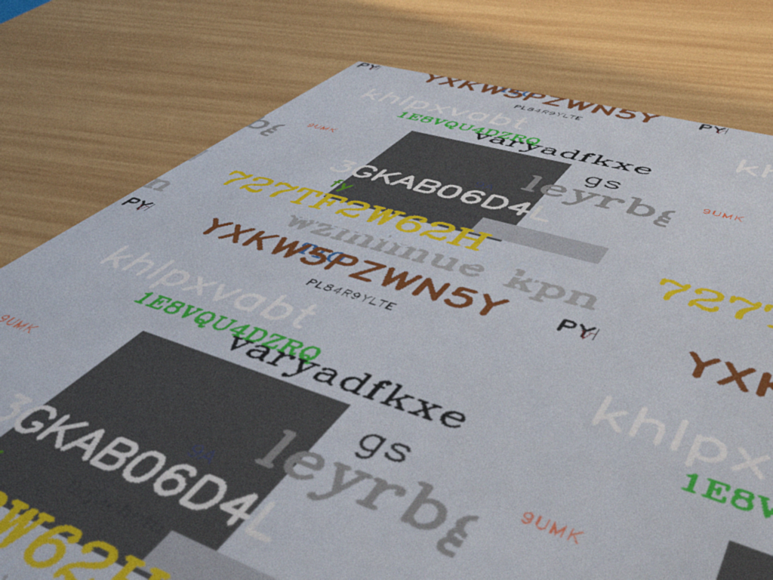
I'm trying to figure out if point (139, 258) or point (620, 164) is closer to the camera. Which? point (139, 258)
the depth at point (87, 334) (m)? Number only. 0.217
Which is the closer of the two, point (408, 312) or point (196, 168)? point (408, 312)
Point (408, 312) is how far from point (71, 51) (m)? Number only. 0.237
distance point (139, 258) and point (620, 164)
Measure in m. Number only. 0.147
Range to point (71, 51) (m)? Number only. 0.389
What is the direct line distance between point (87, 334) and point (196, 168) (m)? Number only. 0.089
